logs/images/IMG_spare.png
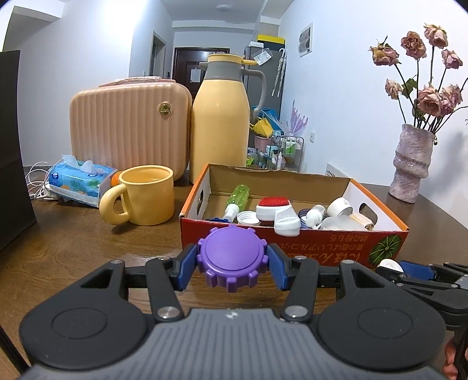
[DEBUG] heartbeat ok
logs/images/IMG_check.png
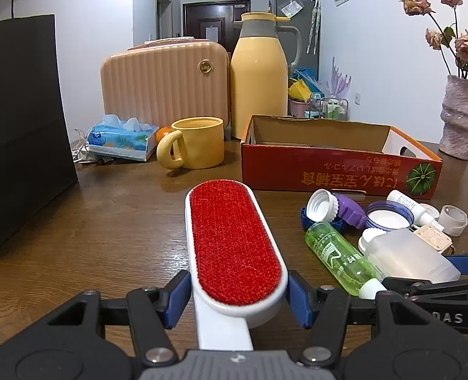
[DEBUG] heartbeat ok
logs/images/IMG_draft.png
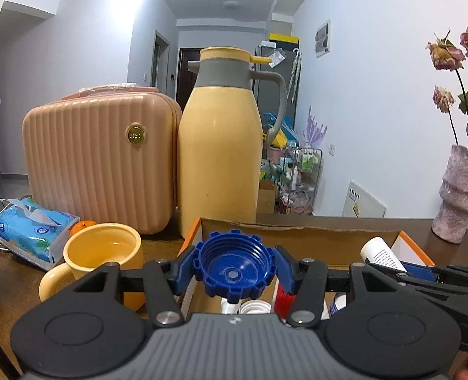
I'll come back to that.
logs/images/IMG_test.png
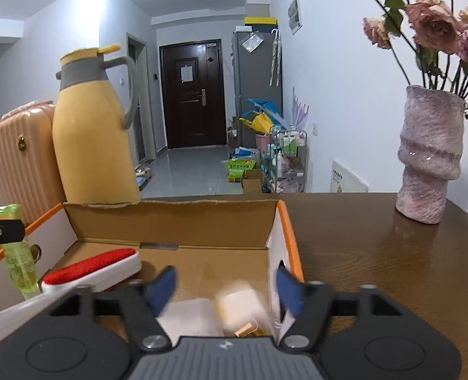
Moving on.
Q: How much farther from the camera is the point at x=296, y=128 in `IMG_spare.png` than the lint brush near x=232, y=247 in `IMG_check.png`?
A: 2.052 meters
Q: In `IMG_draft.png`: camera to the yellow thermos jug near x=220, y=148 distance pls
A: 0.321 meters
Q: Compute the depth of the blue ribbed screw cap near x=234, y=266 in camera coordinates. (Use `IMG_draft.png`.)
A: 0.144 meters
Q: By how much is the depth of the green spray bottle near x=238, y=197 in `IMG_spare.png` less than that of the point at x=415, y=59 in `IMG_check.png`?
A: 0.618 meters
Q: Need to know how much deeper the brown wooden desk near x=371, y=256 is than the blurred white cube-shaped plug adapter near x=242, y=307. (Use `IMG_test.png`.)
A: 0.112 meters
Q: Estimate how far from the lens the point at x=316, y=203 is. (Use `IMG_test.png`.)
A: 0.437 meters
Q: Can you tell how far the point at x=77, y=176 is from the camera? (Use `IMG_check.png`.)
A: 0.458 meters
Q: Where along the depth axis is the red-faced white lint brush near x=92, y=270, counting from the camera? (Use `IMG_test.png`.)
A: 0.190 meters
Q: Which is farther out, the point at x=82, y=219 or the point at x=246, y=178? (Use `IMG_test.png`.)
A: the point at x=246, y=178
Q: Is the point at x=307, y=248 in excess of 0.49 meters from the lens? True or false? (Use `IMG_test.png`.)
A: false
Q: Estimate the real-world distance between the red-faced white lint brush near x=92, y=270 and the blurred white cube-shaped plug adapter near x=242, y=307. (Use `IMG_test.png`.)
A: 0.143 meters
